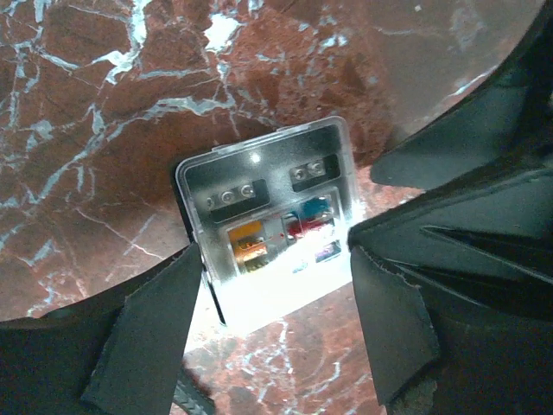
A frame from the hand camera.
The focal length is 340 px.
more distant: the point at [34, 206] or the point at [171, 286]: point at [34, 206]
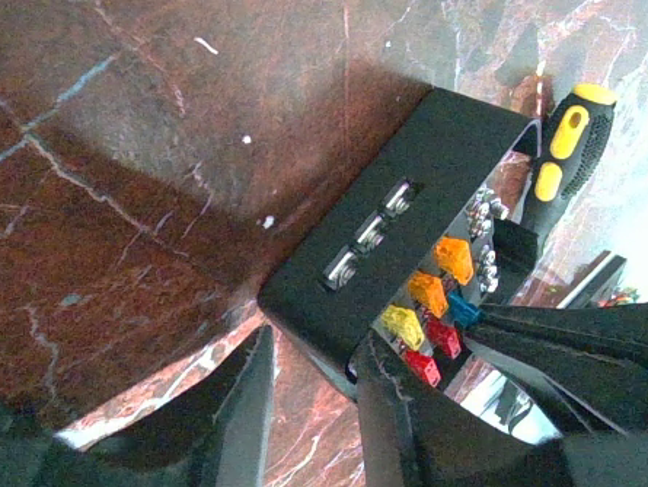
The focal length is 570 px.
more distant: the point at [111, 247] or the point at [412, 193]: point at [412, 193]
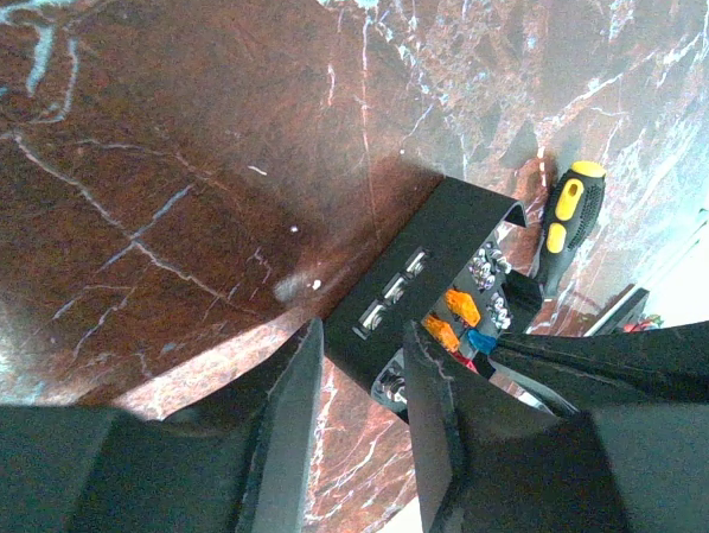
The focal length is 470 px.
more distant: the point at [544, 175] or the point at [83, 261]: point at [544, 175]
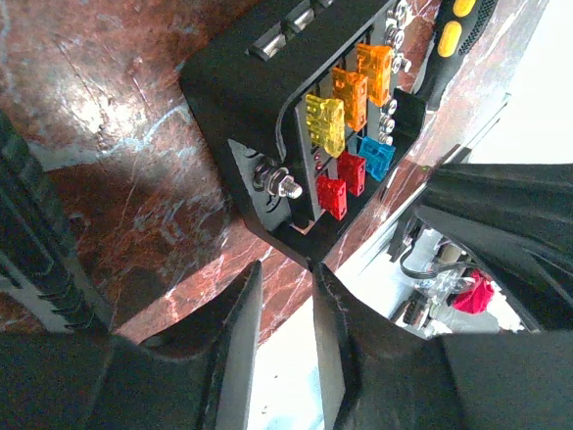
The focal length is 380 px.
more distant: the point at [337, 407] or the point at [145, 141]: point at [145, 141]
